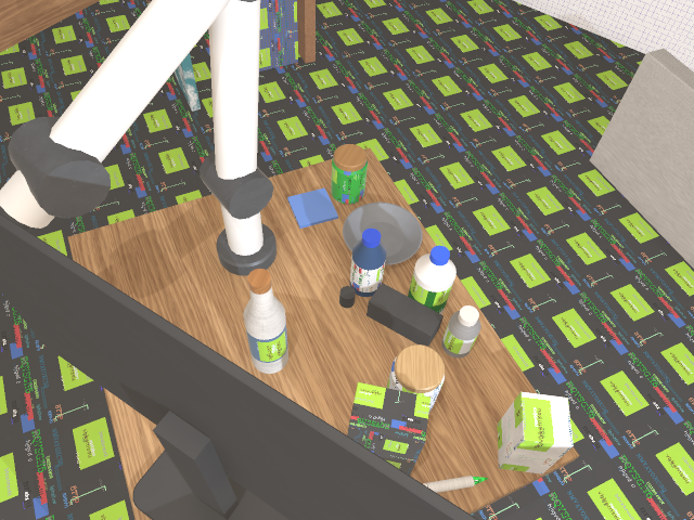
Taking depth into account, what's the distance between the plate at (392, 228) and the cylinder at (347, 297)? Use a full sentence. The segment joining the plate at (392, 228) and the cylinder at (347, 297) has a length of 19.7 cm.
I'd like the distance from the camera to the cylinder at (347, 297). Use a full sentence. The distance from the camera to the cylinder at (347, 297) is 99.2 cm.
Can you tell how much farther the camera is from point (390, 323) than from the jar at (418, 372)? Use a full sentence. Point (390, 323) is farther from the camera than the jar at (418, 372) by 16.1 cm.
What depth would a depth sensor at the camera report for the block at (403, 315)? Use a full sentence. The block at (403, 315) appears at a camera distance of 95.4 cm.
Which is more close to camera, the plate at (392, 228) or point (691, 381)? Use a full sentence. In the depth comparison of the plate at (392, 228) and point (691, 381), the closer one is the plate at (392, 228).
